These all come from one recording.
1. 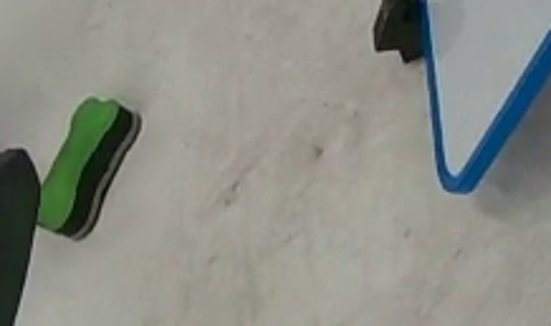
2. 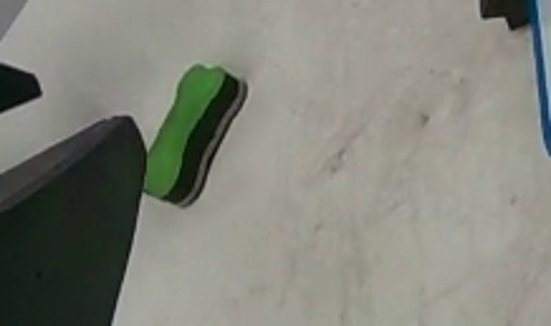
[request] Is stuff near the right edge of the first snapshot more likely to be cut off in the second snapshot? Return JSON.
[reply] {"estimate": "yes"}
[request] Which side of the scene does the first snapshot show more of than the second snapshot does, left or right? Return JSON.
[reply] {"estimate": "right"}
